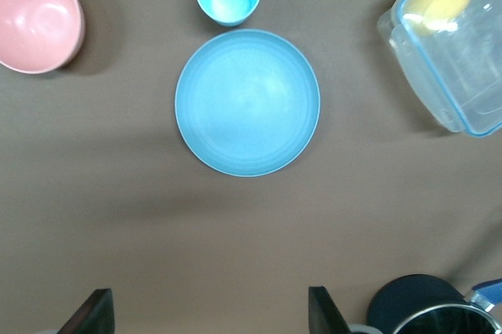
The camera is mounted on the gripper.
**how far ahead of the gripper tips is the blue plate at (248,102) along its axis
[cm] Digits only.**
33

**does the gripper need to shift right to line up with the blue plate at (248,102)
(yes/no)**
yes

